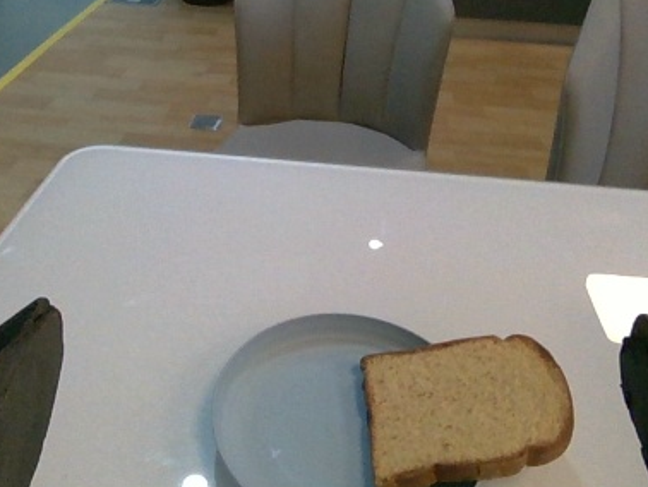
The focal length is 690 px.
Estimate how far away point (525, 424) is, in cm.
45.5
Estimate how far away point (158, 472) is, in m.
0.474
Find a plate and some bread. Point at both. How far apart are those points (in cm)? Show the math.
Plate: at (290, 429), depth ≈ 50.4 cm
Bread: at (462, 408), depth ≈ 47.7 cm
Difference across the image ≈ 12.2 cm
Depth difference = 50.4 - 47.7 = 2.7 cm
Straight-line distance = √(difference across the image² + depth difference²) = √(12.2² + 2.7²) = 12.5 cm
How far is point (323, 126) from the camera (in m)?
1.580
